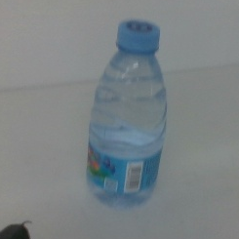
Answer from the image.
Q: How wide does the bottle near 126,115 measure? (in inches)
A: 2.4 in
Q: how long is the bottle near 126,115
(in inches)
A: 6.1 in
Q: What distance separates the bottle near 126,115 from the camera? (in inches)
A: 13.1 in
